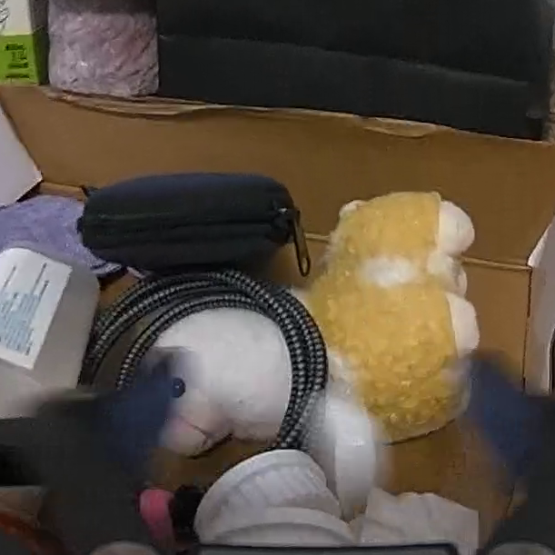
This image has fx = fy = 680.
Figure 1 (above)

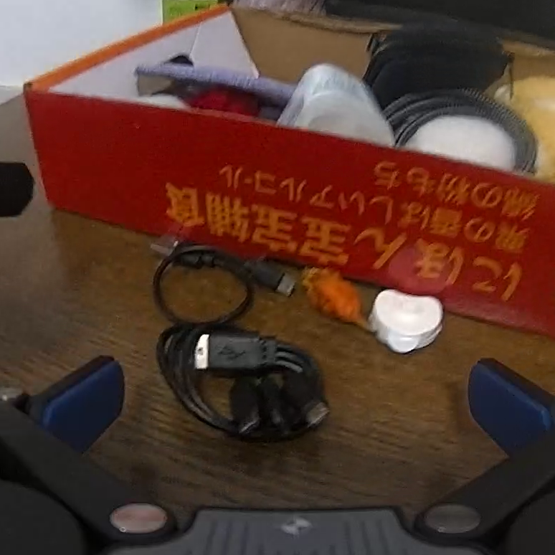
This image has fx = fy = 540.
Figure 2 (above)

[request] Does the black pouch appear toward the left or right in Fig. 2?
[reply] right
